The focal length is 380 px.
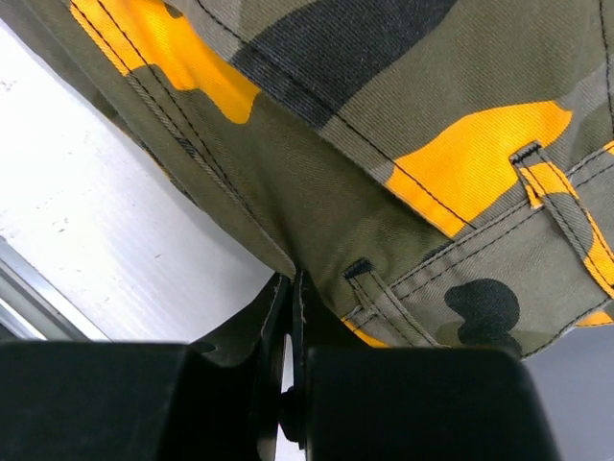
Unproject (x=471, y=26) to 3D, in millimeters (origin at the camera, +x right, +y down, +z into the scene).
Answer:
(44, -56, 99)

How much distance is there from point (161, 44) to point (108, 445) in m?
0.12

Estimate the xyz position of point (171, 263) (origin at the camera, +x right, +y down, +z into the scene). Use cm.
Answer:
(-5.8, 1.2, 16.1)

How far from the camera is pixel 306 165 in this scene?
0.413 ft

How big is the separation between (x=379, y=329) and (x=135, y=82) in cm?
12.0

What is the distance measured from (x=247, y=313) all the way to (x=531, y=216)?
0.09 meters

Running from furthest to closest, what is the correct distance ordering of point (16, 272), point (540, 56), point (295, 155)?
point (16, 272) → point (295, 155) → point (540, 56)

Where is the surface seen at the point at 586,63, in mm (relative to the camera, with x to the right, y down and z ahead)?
(77, -47, 102)

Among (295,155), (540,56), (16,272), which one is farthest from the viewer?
(16,272)

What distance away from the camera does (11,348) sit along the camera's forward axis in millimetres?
34

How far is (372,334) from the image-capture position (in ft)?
0.46

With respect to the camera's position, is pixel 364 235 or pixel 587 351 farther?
pixel 587 351

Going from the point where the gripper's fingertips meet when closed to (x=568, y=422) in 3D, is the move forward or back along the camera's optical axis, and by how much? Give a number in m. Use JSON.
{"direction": "forward", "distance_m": 0.040}

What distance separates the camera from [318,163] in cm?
12.5

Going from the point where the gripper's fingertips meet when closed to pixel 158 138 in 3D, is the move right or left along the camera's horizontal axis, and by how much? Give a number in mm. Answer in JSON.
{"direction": "left", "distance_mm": 44}

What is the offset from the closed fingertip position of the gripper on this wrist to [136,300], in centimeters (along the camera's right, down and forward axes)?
(-7.0, 1.2, 1.7)

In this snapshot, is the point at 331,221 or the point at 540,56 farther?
the point at 331,221

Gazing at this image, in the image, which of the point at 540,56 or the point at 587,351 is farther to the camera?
the point at 587,351

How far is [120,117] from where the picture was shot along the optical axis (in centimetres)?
13.9

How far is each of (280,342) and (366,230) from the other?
5.9cm

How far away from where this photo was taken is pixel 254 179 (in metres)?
0.14

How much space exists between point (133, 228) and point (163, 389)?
13.9 centimetres

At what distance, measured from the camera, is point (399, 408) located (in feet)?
0.10

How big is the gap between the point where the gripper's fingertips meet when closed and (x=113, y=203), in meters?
0.08

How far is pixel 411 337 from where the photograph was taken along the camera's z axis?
0.449 ft

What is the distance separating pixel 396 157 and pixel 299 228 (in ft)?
0.15

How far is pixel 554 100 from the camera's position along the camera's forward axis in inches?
4.10
